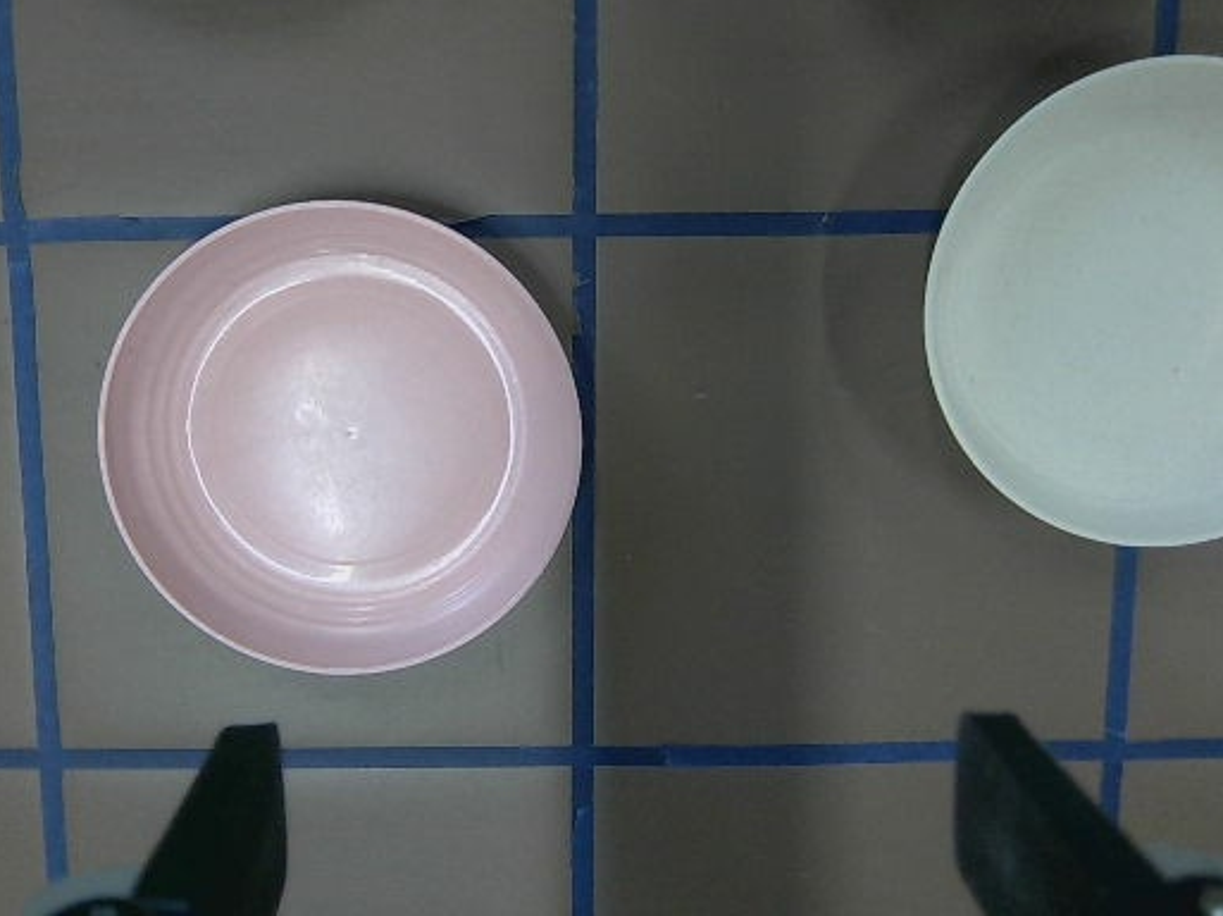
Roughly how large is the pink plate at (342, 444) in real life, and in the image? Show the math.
Physical size: about 20.3 cm
Edge pixels: (101, 436), (578, 436)
Size in pixels = 578 - 101 = 477 px
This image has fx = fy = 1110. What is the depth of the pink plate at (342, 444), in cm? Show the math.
Distance = focal length * physical size / size in pixels = 1110 * 20.3 / 477 = 47.2 cm
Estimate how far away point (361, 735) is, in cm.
50.8
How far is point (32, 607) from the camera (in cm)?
49.9
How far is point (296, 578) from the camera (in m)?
0.494
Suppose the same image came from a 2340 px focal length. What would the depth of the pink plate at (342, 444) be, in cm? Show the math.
Distance = focal length * physical size / size in pixels = 2340 * 20.3 / 477 = 99.6 cm
